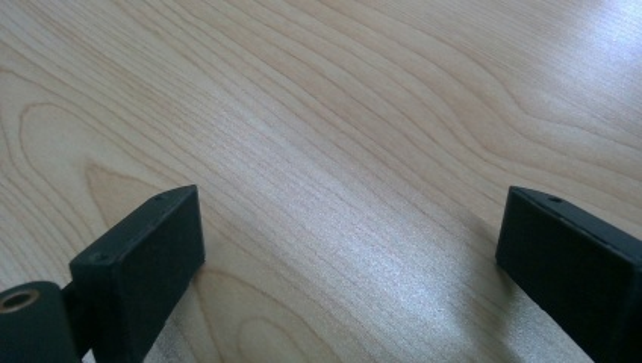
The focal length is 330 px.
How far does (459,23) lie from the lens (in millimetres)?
146

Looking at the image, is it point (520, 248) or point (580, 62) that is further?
point (580, 62)

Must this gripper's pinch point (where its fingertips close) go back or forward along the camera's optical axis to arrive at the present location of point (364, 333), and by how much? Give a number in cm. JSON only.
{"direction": "back", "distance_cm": 2.2}

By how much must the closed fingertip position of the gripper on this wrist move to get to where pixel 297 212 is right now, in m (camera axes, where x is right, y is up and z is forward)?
(-0.016, -0.004, -0.006)

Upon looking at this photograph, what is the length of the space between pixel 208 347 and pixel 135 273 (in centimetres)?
4.1

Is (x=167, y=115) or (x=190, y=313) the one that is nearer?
(x=190, y=313)

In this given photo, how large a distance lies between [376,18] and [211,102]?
8.2cm

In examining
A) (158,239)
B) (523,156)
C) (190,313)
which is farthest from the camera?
(523,156)

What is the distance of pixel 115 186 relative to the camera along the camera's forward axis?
0.362 ft

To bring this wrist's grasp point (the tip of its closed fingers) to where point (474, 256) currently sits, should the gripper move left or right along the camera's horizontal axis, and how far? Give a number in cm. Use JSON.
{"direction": "right", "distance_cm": 3.8}

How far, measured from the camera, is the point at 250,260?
0.099 metres

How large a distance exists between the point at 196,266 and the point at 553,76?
0.149 m

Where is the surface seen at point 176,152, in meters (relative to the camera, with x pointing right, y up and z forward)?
(-0.051, 0.010, 0.116)

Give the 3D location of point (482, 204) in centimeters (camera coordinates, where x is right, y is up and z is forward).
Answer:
(5.3, -0.8, 10.7)

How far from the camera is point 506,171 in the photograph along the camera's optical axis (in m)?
0.112

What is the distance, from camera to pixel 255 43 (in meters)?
0.140

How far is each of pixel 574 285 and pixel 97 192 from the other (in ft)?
0.439

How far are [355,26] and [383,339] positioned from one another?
0.409 ft

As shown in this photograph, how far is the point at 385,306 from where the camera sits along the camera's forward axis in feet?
0.307

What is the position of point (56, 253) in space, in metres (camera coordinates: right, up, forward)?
(-0.081, -0.022, 0.101)

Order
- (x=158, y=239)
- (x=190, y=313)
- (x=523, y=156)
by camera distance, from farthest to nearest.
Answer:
1. (x=523, y=156)
2. (x=190, y=313)
3. (x=158, y=239)

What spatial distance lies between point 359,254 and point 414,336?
1.05 inches

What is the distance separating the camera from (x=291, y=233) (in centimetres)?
10.3

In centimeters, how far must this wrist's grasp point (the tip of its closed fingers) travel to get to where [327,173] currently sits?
1.1

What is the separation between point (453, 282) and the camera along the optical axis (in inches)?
3.80

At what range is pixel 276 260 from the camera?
0.099 metres

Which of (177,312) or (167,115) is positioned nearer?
(177,312)
